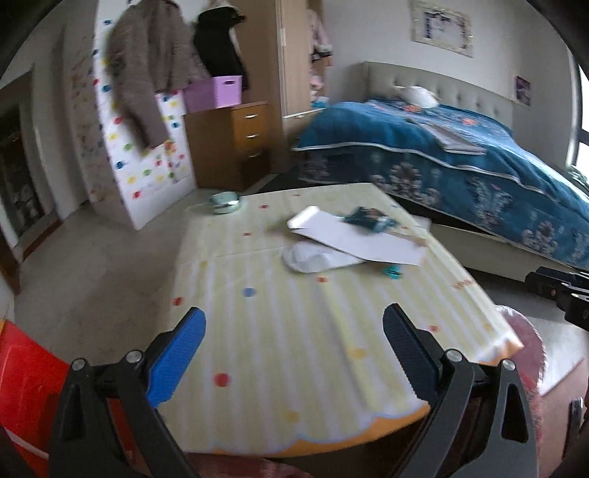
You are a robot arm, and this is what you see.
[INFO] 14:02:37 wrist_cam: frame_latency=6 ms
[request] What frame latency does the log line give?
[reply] The log line gives a frame latency of 6 ms.
[request] Give me the depth of the surface at (205,97). Report lengths in millimeters.
[reply] Estimated at 1135mm.
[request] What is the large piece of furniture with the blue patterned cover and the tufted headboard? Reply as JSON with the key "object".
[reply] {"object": "bed"}
[request] Looking at this photo, what's the depth of the surface at (368,251) (millimeters)?
[reply] About 310mm.
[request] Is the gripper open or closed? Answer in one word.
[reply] Open
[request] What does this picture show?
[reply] A robot gripper is held over a table with a striped, dotted cover and a few items on it, in a bedroom with a bed, a wooden drawer unit and clothes hanging up.
[request] The dark teal wrapper at pixel (370,219) — depth (millimeters)?
[reply] 356mm from the camera.
[request] Tell me the distance between the dark teal wrapper at pixel (370,219) and the bed at pixel (460,154). Report lengths in millimeters.
[reply] About 393mm.
